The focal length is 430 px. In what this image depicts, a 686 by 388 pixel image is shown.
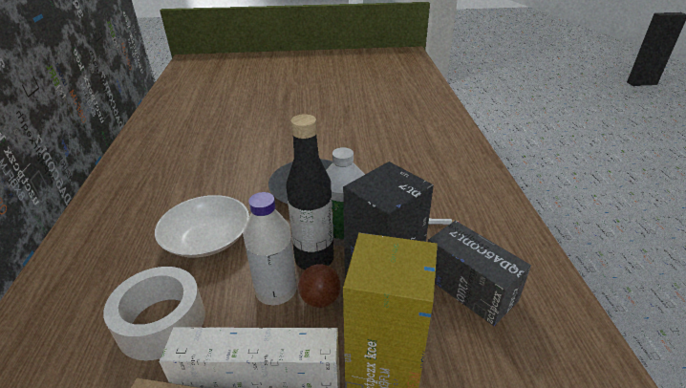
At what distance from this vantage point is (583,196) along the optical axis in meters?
1.973

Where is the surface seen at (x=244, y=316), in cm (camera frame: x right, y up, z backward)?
(-13.0, -16.2, -56.9)

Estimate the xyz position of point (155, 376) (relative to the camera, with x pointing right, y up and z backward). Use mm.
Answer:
(-219, -212, -505)

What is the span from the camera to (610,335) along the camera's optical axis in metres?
0.534

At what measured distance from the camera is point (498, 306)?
1.727 feet

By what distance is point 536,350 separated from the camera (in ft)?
1.707

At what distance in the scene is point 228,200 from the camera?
0.724 metres

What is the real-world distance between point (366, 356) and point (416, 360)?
0.151ft

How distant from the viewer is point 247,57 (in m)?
1.368

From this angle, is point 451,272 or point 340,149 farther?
point 340,149

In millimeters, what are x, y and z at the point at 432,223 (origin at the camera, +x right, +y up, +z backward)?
(148, -48, -704)

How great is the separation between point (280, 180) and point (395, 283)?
0.484 meters

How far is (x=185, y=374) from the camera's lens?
421 mm

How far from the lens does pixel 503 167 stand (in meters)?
0.843

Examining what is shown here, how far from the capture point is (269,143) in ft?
3.055

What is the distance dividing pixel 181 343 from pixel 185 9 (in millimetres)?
1197

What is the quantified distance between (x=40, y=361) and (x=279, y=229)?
1.071 feet

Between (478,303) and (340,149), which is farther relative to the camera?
(340,149)

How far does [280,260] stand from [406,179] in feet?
0.625

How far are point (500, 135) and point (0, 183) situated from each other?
2.284 m
